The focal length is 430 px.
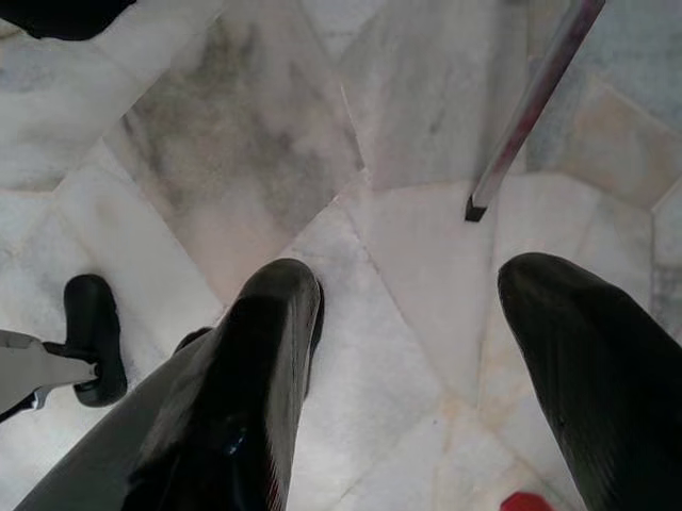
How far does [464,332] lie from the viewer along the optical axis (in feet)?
2.057

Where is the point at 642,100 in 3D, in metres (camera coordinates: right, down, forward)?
(0.436, -0.216, 0.622)

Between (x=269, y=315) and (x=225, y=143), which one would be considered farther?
(x=225, y=143)

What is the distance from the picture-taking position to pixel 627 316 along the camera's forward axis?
0.214 feet

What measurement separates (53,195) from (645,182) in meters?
0.861

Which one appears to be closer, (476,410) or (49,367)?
(49,367)

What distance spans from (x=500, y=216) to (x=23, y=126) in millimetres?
701

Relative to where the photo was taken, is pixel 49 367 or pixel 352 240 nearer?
pixel 49 367

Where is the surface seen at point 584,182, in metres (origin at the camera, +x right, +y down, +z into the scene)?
(0.354, -0.098, 0.624)

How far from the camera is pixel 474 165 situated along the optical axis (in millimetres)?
619

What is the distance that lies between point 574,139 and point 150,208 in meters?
0.622

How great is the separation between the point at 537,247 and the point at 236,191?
1.458ft

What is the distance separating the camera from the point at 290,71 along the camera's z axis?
61.7 centimetres

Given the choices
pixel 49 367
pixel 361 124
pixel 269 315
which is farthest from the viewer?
pixel 361 124

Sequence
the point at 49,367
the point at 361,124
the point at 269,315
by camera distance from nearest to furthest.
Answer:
the point at 269,315 → the point at 49,367 → the point at 361,124

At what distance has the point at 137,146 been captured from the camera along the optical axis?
62.1 centimetres

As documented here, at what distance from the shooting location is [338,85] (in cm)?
61.7

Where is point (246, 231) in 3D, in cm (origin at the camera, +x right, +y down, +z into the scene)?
(-13.6, -2.6, 62.3)

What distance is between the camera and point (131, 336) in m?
0.627

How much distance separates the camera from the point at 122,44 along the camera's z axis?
2.032 ft

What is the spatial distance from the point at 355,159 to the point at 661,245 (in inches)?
18.39

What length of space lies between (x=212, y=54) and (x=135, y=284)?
350 millimetres

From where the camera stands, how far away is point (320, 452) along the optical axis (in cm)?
63.6
